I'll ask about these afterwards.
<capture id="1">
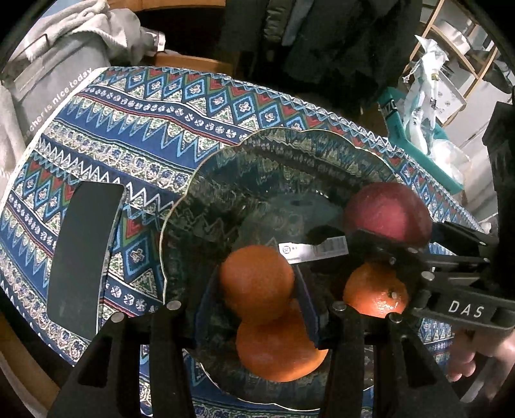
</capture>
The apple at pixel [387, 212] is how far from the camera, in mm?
Estimated at 112 mm.
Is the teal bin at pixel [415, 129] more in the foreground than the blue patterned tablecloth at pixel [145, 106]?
no
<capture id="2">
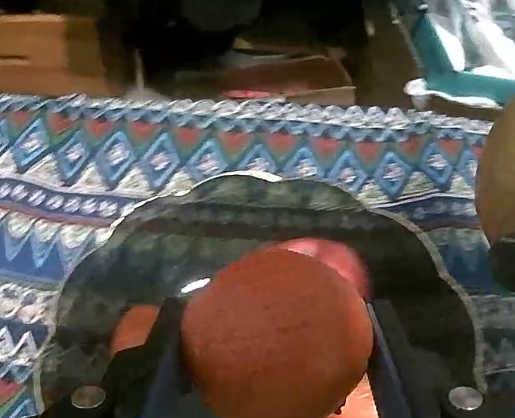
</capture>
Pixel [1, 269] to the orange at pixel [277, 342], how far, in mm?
Around 271 mm, point to point.
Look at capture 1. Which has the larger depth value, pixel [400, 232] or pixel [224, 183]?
The more distant is pixel [224, 183].
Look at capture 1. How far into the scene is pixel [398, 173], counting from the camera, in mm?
Its depth is about 223 mm.
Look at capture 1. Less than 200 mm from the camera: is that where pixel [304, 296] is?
yes
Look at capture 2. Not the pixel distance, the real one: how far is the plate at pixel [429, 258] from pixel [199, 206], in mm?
Around 151 mm.
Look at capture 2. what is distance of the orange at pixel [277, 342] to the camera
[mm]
I'd estimate 93 mm.
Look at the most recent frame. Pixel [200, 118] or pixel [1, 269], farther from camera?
pixel [200, 118]
